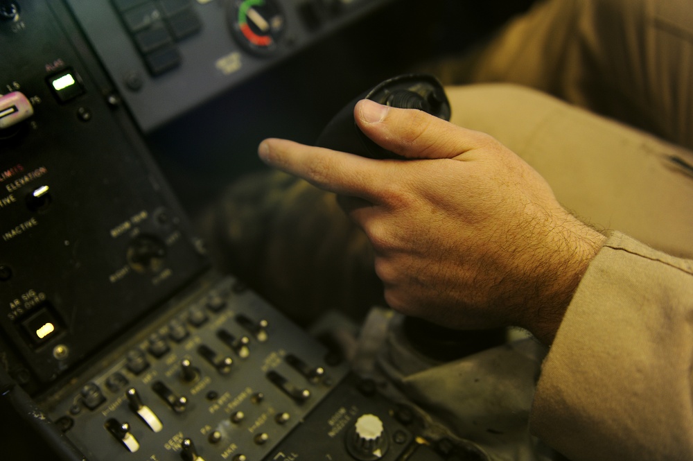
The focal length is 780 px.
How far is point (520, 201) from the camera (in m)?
0.383
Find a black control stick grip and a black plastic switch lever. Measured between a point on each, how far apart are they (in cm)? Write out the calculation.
Black control stick grip: at (391, 97), depth ≈ 39.9 cm
Black plastic switch lever: at (288, 387), depth ≈ 42.1 cm
Offset across the image ≈ 16.2 cm
Depth offset = 42.1 − 39.9 = 2.2 cm
Total distance = √(offset across the image² + depth offset²) = √(16.2² + 2.2²) = 16.3 cm
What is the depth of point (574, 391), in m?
0.357
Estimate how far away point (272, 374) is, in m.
0.427
